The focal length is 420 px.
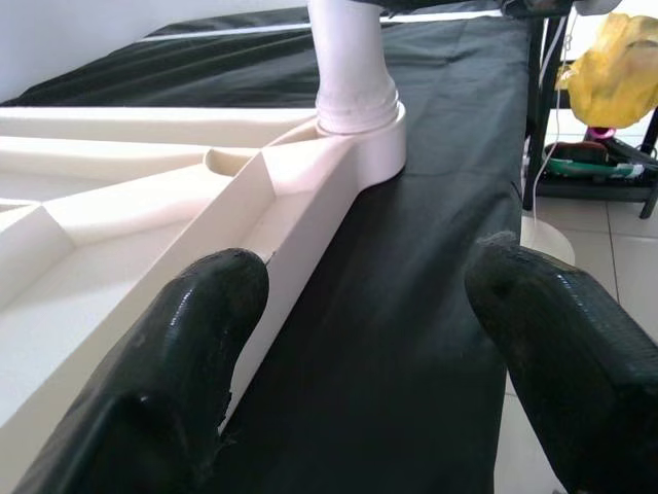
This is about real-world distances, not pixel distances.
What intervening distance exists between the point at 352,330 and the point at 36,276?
7.33 inches

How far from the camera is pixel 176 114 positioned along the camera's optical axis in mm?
309

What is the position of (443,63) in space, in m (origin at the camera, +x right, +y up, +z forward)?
(0.108, 0.180, 0.411)

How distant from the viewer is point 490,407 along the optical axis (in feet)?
0.495

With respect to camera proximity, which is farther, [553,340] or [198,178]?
[198,178]

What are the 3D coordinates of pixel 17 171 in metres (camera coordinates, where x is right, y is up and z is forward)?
(-0.251, 0.060, 0.331)

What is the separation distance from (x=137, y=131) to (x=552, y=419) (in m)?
0.335

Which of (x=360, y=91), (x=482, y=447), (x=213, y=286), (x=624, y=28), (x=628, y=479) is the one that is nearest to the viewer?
(x=628, y=479)

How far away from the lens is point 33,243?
0.780 feet

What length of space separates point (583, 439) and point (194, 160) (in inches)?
9.69

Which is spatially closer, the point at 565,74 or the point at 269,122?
the point at 269,122

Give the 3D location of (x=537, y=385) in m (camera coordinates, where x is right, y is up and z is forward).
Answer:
(0.037, -0.025, 0.075)

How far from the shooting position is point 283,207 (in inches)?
9.70

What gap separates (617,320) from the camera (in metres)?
0.064

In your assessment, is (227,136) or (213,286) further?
(227,136)

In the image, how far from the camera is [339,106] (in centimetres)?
23.9

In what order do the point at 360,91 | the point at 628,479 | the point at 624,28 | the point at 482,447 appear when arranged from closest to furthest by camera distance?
the point at 628,479
the point at 482,447
the point at 360,91
the point at 624,28

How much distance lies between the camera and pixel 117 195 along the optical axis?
241 millimetres

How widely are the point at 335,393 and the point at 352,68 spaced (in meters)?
0.167

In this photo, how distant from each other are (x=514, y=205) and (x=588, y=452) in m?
0.191

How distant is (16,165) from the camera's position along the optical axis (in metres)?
0.330

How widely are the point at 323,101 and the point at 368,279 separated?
10.9 centimetres

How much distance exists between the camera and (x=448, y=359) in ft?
0.549
